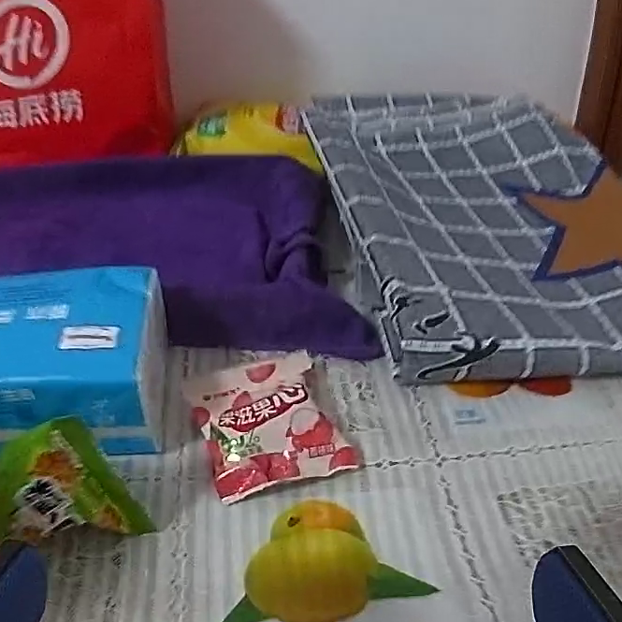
Q1. Using column numbers that increase to the right, is the column of the green snack packet @ (51, 478) the smaller number compared with the lychee gummy packet @ (265, 426)?
A1. Yes.

Q2. Suppose a straight sweep across the picture passes the green snack packet @ (51, 478) and then the lychee gummy packet @ (265, 426). Does it end on the left or right side?
A2. Right.

